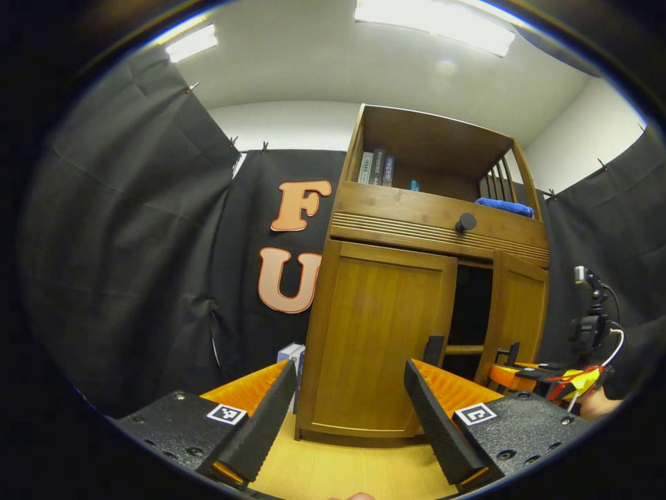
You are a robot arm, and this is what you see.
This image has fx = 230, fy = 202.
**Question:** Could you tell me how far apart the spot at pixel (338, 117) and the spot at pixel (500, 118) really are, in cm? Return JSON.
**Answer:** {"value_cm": 176.8}

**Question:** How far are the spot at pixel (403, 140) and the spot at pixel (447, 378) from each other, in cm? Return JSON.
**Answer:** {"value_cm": 89.3}

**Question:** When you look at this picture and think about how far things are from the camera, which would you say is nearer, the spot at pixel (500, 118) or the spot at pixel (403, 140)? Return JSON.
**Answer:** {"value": "spot at pixel (403, 140)"}

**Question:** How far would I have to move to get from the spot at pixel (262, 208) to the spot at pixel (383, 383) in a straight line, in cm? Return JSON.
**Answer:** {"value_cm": 96.5}

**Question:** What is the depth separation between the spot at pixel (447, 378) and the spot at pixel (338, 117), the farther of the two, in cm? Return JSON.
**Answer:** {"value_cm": 178.5}

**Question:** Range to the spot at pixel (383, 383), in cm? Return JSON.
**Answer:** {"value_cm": 34.0}

